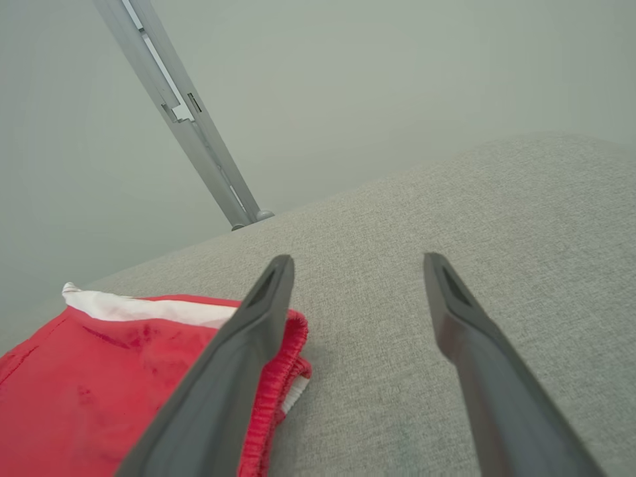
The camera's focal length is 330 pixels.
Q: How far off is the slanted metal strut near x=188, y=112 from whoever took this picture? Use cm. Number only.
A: 61.7
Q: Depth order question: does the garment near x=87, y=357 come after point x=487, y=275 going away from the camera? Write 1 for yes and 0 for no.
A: 1
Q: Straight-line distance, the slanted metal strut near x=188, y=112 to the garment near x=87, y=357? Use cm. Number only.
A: 47.5
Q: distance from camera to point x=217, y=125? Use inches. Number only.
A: 24.9
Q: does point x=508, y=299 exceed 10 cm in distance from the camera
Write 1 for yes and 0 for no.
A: 1
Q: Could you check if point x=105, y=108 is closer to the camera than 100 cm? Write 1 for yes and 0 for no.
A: 1
